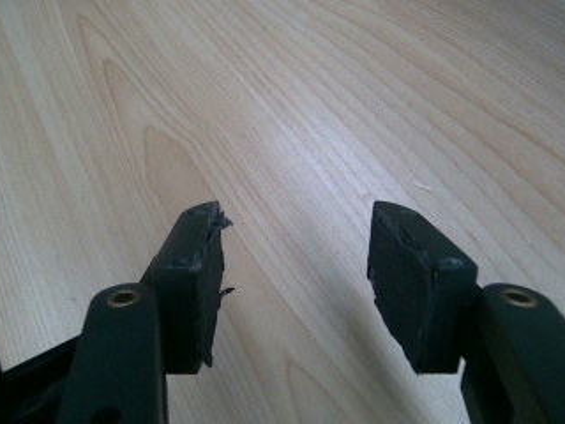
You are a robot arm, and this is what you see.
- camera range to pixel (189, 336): 7.4 cm
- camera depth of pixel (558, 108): 15.8 cm
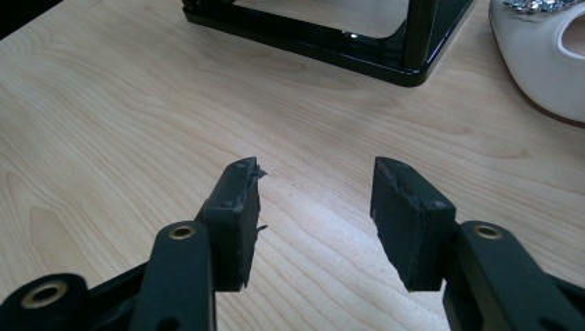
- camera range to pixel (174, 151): 23.4 cm
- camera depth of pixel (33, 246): 21.3 cm
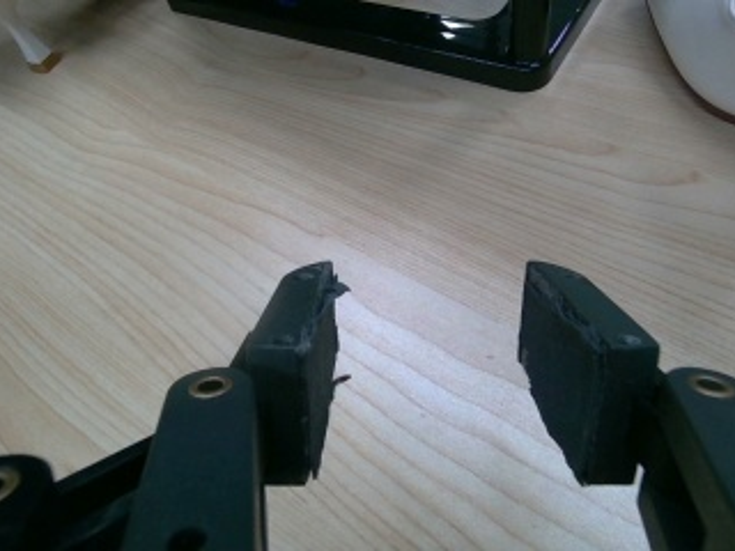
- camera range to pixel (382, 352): 18.2 cm
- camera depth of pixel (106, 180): 26.7 cm
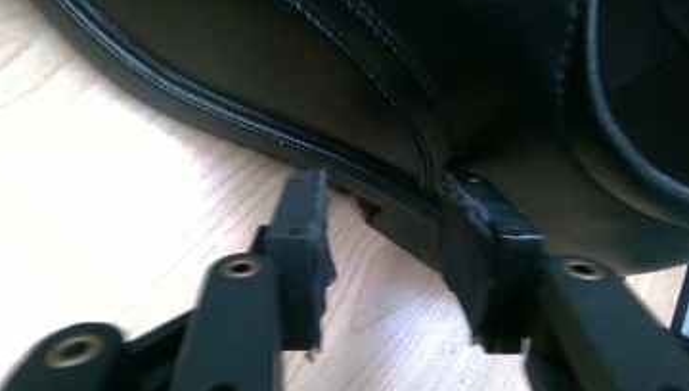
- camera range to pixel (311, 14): 8.1 cm
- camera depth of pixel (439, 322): 14.8 cm
